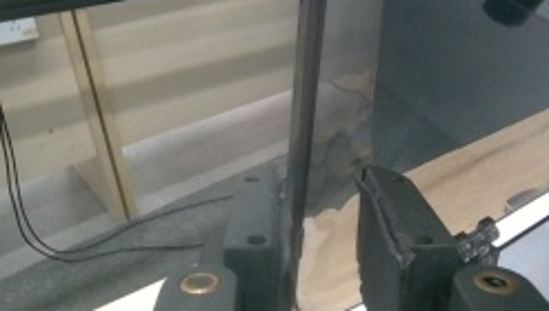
**is the surface at (74, 61) behind the surface at (205, 234) depth-wise
True or false?**
false

**If I'm looking through this camera, how far away is the surface at (243, 41)?**
1.46 m

**What's the distance from my viewpoint to the surface at (216, 87)?**
1.47 m

